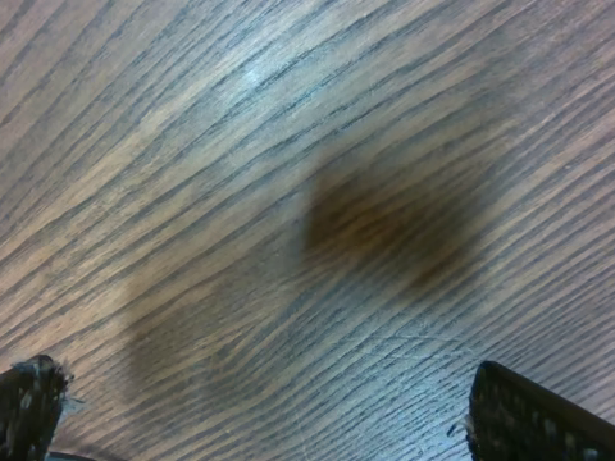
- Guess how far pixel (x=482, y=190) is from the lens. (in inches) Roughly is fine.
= 5
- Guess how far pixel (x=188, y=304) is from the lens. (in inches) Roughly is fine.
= 5
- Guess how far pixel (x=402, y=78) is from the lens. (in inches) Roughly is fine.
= 5
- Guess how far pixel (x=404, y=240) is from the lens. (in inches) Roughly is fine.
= 5
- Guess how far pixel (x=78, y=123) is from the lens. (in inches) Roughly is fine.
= 5
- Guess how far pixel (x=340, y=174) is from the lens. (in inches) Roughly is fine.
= 5
